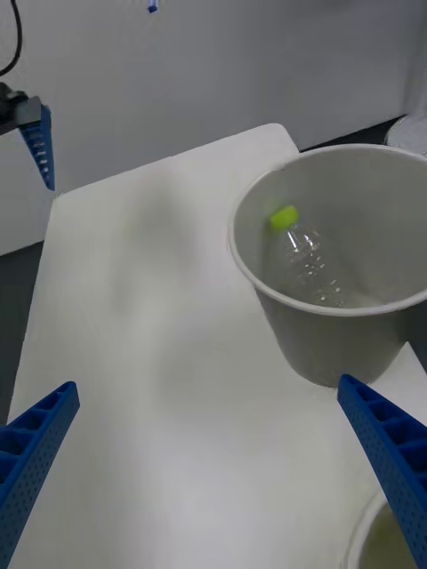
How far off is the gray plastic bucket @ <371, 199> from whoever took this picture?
The camera sees the gray plastic bucket @ <371, 199> at a depth of 38.9 cm.
